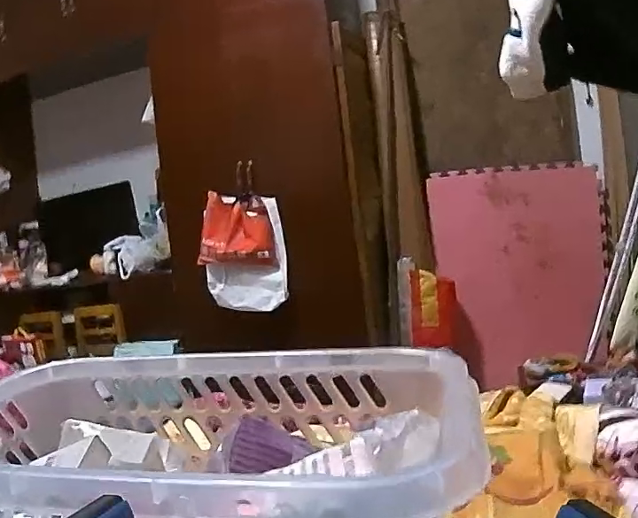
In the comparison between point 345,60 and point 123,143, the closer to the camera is point 345,60.
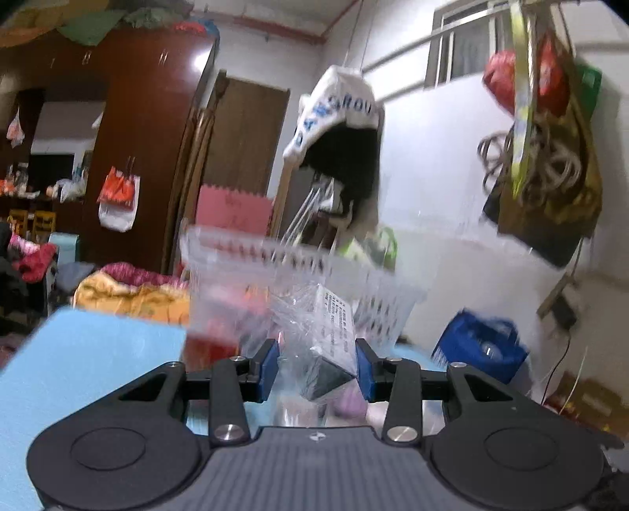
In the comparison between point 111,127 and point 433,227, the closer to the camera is point 433,227.
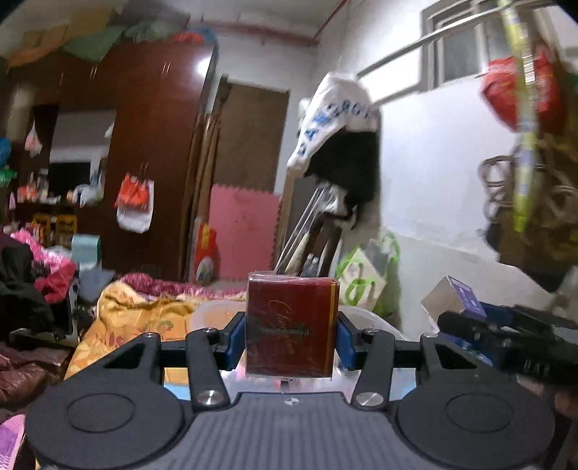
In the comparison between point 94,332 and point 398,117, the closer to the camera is point 94,332.
